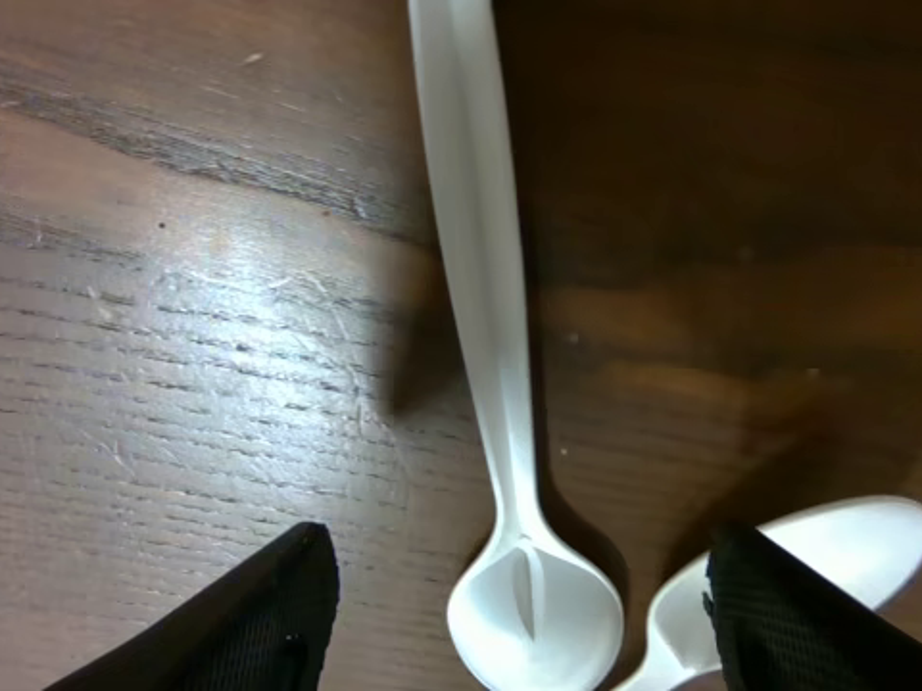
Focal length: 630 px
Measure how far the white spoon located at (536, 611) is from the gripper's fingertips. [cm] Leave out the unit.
4
